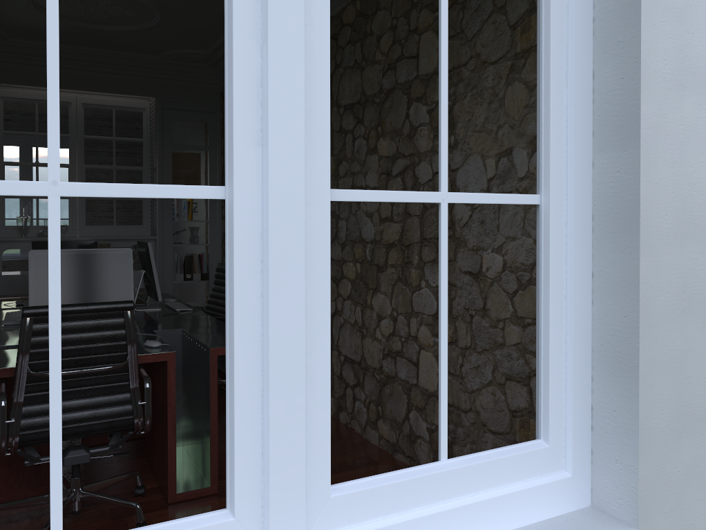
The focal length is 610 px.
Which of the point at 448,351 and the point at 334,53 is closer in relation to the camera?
the point at 448,351

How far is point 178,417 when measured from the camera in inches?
142

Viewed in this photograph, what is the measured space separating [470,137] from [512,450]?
1798 mm

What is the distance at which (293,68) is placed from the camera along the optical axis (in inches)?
41.8

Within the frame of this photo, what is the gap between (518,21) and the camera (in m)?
2.55

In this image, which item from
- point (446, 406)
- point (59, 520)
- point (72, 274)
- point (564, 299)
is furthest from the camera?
point (72, 274)

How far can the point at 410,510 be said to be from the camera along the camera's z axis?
125 cm

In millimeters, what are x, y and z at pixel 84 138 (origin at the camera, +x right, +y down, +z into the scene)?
(-2813, -1325, 6345)

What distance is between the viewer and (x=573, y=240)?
1.40 meters

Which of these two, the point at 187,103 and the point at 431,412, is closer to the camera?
the point at 431,412

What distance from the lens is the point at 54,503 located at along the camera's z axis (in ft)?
3.18

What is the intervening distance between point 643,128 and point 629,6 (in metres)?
0.48

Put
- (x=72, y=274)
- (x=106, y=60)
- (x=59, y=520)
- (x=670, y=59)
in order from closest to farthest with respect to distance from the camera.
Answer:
(x=59, y=520), (x=670, y=59), (x=72, y=274), (x=106, y=60)

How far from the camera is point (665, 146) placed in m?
1.74

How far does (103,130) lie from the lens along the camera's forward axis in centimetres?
643

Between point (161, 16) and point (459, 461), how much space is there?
4531 mm

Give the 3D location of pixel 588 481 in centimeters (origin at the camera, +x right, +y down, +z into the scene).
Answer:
(55, 51, 147)

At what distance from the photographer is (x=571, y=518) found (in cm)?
141

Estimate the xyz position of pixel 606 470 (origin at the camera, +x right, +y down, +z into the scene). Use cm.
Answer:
(58, 47, 143)

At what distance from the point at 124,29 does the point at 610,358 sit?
492 cm

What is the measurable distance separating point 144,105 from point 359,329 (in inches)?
162

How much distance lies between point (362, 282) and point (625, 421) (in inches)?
101

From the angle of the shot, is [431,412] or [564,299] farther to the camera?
[431,412]
